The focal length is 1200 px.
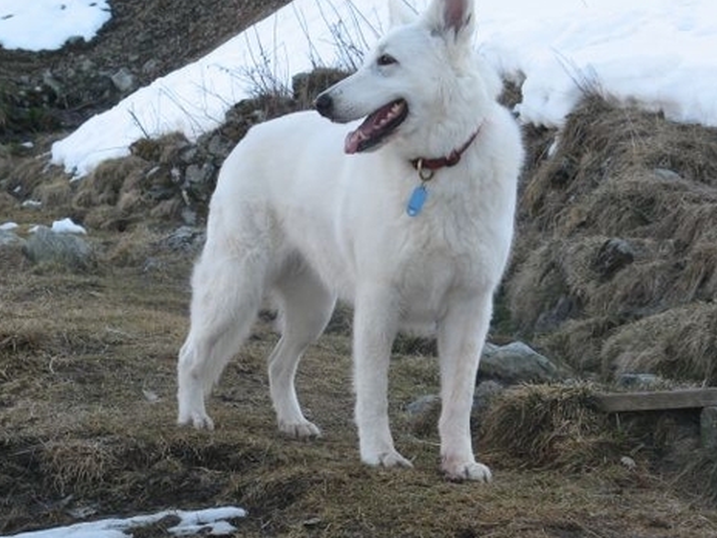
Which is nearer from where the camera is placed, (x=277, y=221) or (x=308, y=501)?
(x=308, y=501)

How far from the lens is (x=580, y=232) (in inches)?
339

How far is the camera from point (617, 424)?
5.25 m

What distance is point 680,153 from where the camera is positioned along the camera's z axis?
857 cm

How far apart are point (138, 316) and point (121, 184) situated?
6.60m

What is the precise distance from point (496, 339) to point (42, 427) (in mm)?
3579

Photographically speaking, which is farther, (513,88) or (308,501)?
(513,88)

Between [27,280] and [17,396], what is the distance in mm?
3758

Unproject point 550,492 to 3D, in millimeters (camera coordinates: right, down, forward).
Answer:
(718, 833, 4532)

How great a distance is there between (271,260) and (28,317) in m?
2.63

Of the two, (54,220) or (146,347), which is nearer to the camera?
(146,347)

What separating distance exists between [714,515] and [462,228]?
1.41 meters

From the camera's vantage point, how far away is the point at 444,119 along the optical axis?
4.78 m

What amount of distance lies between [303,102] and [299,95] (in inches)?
11.6

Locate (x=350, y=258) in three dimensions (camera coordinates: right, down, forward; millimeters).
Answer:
(-36, -43, 5114)

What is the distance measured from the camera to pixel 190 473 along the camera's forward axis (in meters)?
4.56

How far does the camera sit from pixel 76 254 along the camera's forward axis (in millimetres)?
10632

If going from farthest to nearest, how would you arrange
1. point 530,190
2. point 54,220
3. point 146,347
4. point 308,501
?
point 54,220, point 530,190, point 146,347, point 308,501

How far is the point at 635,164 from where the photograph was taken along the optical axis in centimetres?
865

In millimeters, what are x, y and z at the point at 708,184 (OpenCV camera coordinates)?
(2399, -578, 8296)

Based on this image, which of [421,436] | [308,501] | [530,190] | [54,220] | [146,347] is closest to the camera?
[308,501]

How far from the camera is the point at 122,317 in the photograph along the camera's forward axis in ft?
26.7

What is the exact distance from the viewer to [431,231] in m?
4.73
